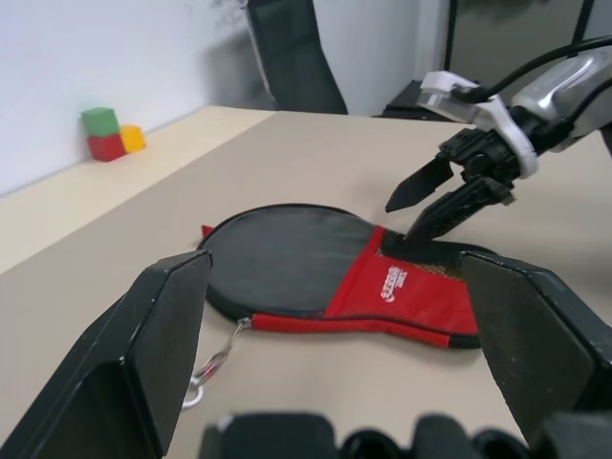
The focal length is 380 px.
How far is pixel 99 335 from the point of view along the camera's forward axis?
0.063 metres

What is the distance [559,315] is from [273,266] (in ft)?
0.988

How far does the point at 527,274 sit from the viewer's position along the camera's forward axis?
0.245ft

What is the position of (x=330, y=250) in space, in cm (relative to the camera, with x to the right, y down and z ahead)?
(2.3, 1.9, 37.1)

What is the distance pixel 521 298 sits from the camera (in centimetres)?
7.6

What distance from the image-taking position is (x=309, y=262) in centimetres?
35.7

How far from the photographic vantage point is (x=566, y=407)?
0.209 feet

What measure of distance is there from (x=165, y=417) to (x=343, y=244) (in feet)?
1.038

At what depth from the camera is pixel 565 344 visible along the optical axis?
0.210 feet

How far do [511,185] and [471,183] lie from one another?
36 millimetres

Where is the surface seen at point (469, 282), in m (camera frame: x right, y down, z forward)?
(0.043, 0.014, 0.100)

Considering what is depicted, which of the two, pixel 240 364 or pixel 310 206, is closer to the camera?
pixel 240 364

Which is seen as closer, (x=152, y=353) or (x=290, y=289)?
(x=152, y=353)

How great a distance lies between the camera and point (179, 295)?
7.9 cm

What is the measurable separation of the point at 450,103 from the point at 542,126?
0.075 metres

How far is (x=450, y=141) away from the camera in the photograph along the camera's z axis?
13.43 inches

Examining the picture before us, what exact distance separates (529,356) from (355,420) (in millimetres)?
184

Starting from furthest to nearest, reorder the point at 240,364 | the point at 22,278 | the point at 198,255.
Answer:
the point at 22,278 → the point at 240,364 → the point at 198,255

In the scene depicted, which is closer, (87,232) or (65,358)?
(65,358)

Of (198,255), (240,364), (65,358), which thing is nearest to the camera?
(65,358)

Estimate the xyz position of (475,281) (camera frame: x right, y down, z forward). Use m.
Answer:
(0.043, 0.013, 0.096)

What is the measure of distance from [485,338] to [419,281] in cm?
22.5

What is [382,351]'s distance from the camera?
0.276 meters
